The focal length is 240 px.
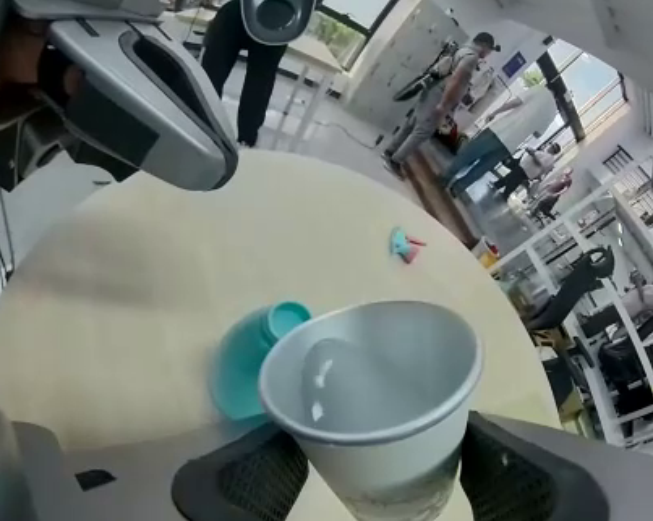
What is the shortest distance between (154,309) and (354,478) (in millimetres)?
238

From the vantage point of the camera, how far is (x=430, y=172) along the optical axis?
118.25 inches

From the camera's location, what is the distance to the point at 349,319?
0.319 feet

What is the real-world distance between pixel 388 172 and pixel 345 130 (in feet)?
2.548

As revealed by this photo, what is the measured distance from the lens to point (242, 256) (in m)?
0.299

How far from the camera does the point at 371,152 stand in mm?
2836

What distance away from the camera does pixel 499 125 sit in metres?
2.055

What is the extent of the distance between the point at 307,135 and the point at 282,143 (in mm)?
419

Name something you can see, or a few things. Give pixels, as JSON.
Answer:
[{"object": "cup", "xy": [379, 403]}, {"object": "teal container", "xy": [248, 361]}]

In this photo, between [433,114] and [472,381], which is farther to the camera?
[433,114]

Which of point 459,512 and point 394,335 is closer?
point 394,335

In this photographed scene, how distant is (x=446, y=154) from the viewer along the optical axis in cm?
390.1

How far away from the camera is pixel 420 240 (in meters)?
0.509

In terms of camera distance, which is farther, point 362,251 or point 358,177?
point 358,177

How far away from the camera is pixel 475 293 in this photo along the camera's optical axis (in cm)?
49.5

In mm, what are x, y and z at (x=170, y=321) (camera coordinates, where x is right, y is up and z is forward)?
(-151, -53, 219)

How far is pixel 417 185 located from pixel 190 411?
2.951 meters

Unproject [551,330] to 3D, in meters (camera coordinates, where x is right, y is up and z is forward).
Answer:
(1.540, -0.451, 1.195)
